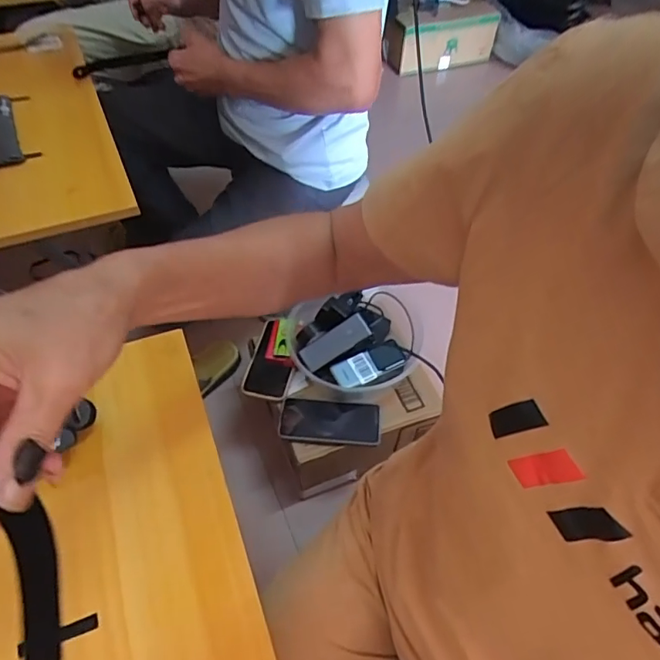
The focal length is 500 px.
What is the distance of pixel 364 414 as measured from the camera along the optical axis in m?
0.843

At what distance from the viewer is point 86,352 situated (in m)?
0.220

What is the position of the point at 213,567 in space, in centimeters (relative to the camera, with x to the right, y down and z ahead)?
(-9.2, 18.8, 39.2)

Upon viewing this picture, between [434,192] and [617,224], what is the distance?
100mm

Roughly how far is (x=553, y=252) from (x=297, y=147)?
680mm

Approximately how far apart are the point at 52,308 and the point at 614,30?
10.53 inches

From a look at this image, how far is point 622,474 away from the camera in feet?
0.677

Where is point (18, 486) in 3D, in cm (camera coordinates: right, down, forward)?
(-12.7, 6.4, 20.3)

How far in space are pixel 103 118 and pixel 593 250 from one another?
742 millimetres

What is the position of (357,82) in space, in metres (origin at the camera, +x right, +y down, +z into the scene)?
(0.040, -0.359, 0.734)

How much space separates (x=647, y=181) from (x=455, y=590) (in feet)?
0.882

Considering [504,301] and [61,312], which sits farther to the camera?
[504,301]

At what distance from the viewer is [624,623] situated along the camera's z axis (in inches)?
8.48

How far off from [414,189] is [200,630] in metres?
0.347

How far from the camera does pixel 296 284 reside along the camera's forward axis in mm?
370

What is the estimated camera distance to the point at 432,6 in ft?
6.568

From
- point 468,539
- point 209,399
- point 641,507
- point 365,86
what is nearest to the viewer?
point 641,507

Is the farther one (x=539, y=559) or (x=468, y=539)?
(x=468, y=539)

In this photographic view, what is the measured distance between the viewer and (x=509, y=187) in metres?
0.244

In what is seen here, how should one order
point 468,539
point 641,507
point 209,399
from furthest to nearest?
point 209,399 → point 468,539 → point 641,507

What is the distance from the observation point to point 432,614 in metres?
0.351

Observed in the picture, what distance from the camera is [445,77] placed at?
2.049 meters
